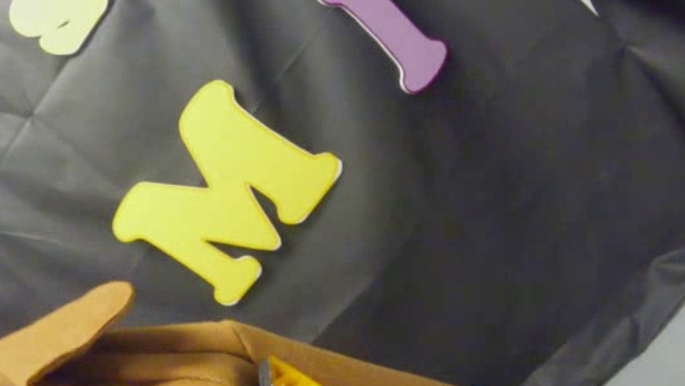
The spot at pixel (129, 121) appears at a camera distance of 61 centimetres.
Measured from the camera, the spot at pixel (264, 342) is 15 centimetres away.
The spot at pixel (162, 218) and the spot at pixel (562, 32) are 95 centimetres apart.
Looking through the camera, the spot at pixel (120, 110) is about 61 centimetres away.
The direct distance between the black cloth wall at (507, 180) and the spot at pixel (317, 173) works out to 39 centimetres.
